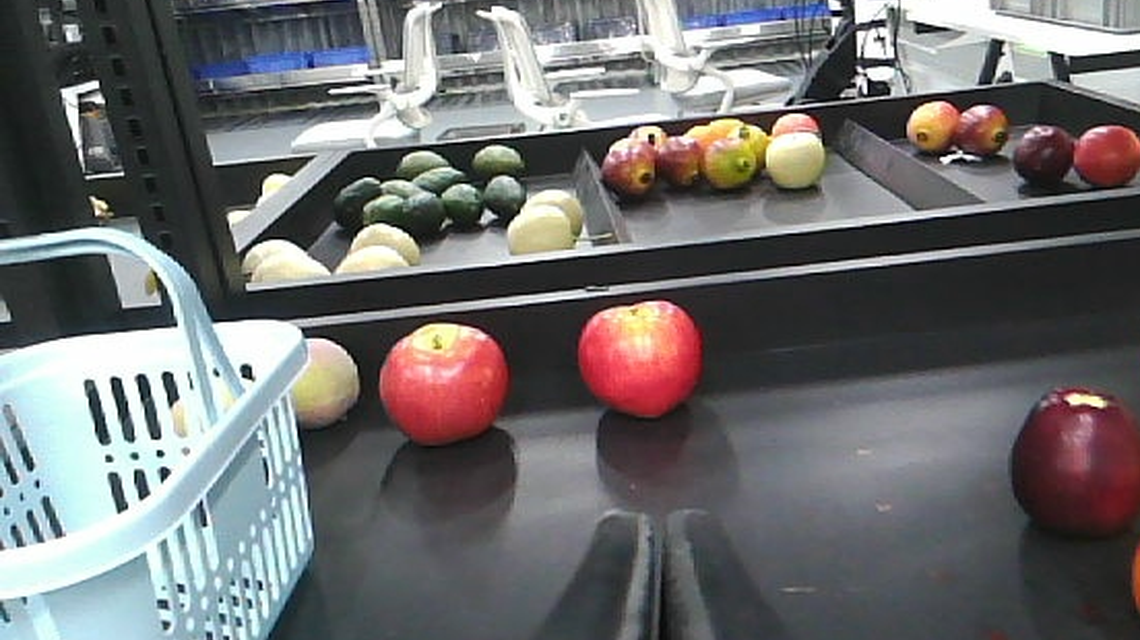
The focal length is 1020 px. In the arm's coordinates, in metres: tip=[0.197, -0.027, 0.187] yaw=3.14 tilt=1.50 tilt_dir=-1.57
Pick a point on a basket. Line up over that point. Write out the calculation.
Basket: at (157, 525)
Going straight down, the gripper lands: below the picture
Offset right in the picture ≈ -0.214 m
Offset up in the picture ≈ 0.261 m
Picture right, in the arm's axes = (cos(yaw), sin(yaw)) = (cos(3.14), sin(3.14)) = (-1.000, 0.002)
Picture up, in the arm's axes = (-sin(yaw), cos(yaw)) = (-0.002, -1.000)
Move = offset right * picture right + offset up * picture up = -0.214 * (-1.000, 0.002) + 0.261 * (-0.002, -1.000) = (0.213, -0.261) m
Target = tip + move = (0.197, -0.027) + (0.213, -0.261) = (0.410, -0.288) m
Distance to move = sqrt(0.213^2 + (-0.261)^2) = 0.337 m
Lined up already (within 0.02 m)? 0.337 >= 0.02, so no
